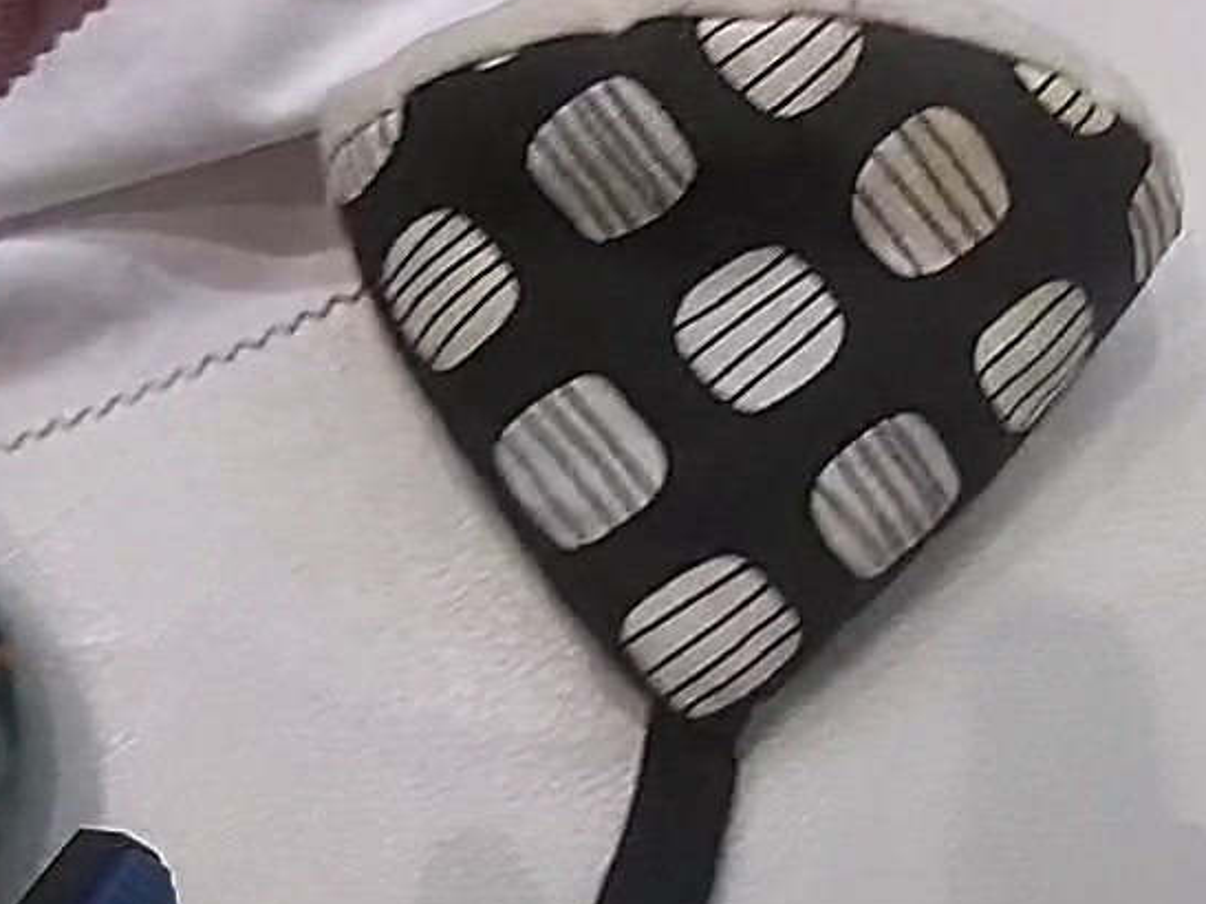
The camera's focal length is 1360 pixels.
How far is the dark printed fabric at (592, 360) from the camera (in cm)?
16.1
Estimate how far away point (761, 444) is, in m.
0.152
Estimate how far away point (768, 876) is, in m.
0.158
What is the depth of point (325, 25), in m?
0.169
